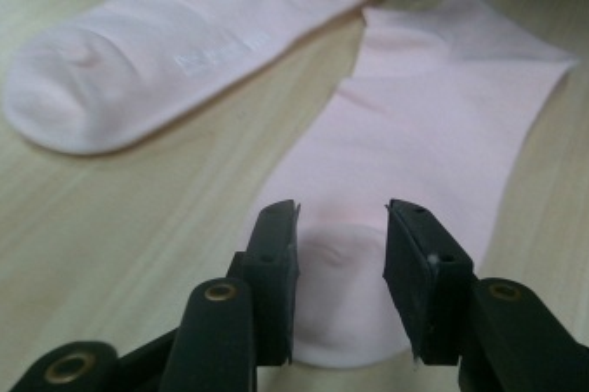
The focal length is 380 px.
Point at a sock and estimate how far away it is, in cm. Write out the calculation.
Pixel: (414, 136)
Edge pixels: (305, 133), (489, 239)
Apparent size = √((489 - 305)² + (239 - 133)²) = 212 px
Real size ≈ 8.4 cm
Depth = focal length · real size / apparent size = 380 · 8.4 / 212 = 15.1 cm
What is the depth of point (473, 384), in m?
0.068
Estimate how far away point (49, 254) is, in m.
0.130
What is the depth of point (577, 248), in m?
0.146
